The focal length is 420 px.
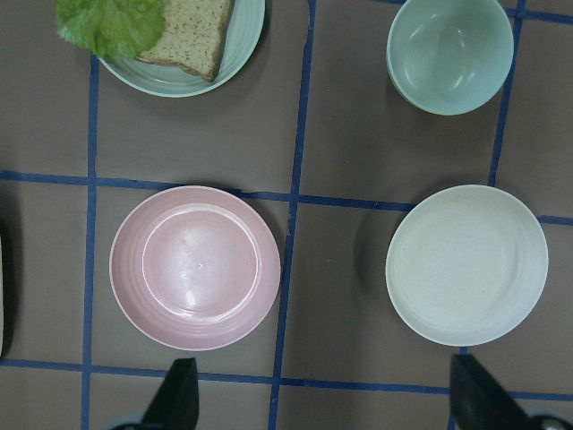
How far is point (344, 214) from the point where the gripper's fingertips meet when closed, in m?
0.364

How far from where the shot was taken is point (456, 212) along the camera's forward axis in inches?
20.07

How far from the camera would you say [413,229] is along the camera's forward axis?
1.669 ft

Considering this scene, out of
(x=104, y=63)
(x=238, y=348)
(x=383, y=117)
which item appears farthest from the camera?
(x=238, y=348)

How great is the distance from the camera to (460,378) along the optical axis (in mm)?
137

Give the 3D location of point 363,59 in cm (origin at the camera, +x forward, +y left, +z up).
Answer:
(49.0, -8.9, 18.5)

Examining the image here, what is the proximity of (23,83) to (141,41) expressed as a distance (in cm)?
15.5

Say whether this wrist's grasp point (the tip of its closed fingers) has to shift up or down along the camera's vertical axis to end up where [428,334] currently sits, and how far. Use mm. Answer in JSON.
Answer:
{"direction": "down", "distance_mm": 89}

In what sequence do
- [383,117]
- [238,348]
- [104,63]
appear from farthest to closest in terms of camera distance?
[238,348], [383,117], [104,63]

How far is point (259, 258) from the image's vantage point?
0.515 meters

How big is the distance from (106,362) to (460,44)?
58.1 centimetres

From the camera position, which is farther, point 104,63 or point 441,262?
point 441,262

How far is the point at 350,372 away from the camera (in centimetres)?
54.4

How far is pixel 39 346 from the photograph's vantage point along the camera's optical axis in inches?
20.56

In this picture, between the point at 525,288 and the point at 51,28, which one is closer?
the point at 51,28

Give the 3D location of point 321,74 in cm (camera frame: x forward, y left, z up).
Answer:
(49.0, -3.9, 16.7)

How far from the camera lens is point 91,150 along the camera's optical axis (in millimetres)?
492

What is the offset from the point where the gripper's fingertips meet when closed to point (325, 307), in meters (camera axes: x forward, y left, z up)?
(0.371, -0.034, -0.059)

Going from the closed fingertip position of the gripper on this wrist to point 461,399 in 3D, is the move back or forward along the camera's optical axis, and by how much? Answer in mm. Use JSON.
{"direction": "back", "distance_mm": 23}

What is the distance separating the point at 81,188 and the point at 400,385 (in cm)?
47.6

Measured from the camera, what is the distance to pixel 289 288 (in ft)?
1.728

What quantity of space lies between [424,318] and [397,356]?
0.213ft

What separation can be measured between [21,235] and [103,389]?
8.64 inches

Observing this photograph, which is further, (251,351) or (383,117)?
(251,351)

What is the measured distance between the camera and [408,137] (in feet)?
1.655

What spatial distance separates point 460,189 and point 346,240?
5.81 inches

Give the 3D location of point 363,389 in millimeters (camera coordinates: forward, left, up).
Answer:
(548, -98, -228)
